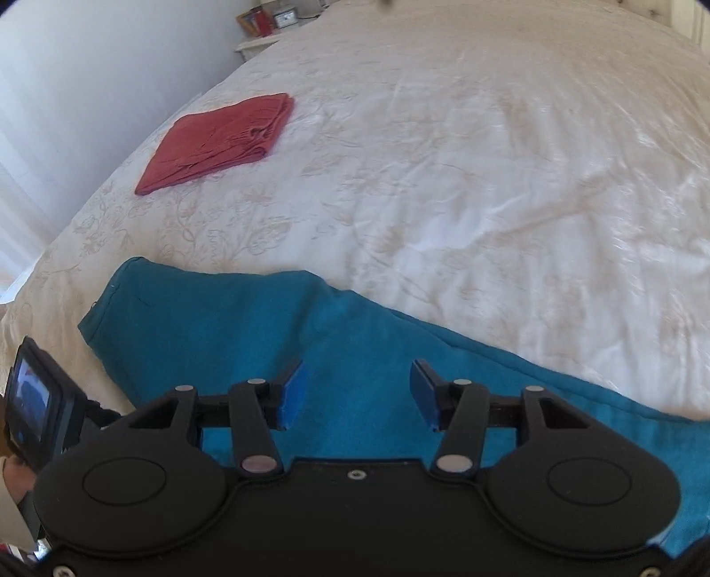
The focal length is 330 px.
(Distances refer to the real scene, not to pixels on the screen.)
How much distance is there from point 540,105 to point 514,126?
105 mm

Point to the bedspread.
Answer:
[488,177]

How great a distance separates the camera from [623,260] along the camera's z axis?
0.891 feet

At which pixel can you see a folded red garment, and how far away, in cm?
[218, 142], 51.7 cm

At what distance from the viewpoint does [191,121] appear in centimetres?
59.4

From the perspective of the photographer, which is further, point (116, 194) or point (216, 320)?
point (116, 194)

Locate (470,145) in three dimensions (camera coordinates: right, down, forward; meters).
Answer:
(0.147, -0.194, 0.408)

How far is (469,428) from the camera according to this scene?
0.069m

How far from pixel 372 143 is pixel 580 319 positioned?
0.358 meters

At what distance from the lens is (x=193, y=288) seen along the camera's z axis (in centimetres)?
34.4

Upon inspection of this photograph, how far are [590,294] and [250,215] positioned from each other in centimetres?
40.8

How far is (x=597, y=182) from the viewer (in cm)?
33.5

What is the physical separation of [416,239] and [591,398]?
229 millimetres

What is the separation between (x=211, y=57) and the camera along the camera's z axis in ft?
4.266

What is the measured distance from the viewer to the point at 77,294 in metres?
0.426

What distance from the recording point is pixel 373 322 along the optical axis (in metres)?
0.284

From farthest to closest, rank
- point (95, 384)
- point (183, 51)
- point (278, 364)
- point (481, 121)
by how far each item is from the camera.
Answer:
point (183, 51) → point (481, 121) → point (95, 384) → point (278, 364)

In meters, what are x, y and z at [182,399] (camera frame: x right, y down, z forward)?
(-0.050, 0.031, 0.079)

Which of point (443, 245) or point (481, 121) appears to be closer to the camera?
point (443, 245)
